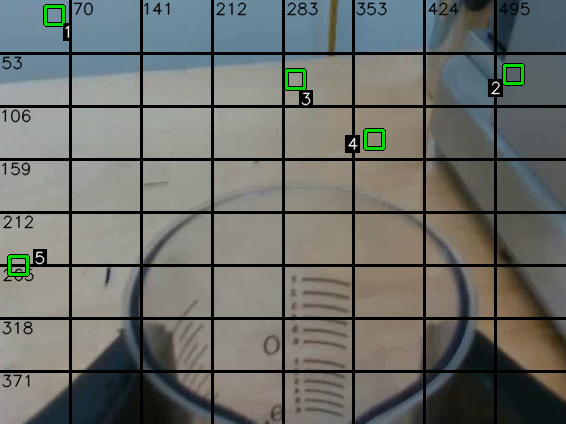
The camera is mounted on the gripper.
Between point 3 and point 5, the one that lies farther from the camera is point 3.
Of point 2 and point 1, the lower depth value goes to point 2.
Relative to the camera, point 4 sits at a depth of 36 centimeters.
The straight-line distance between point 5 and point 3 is 22 centimeters.
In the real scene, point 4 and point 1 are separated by 55 centimeters, point to point.
